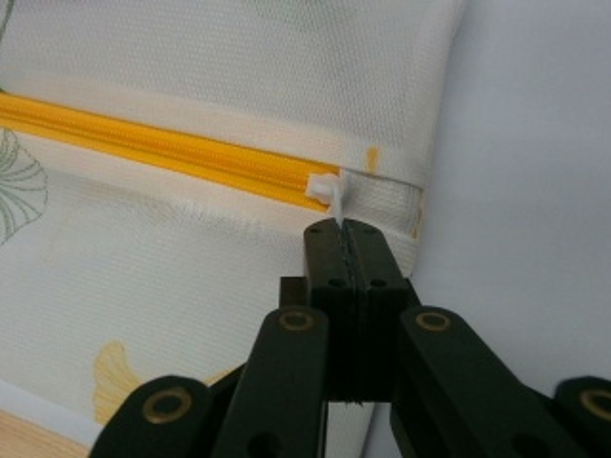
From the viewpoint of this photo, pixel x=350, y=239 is 97 millimetres away.
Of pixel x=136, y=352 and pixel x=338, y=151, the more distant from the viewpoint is pixel x=136, y=352.
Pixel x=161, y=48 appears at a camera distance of 157 millimetres.
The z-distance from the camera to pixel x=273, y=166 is 137 millimetres.
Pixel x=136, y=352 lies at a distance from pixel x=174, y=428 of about 116 millimetres.
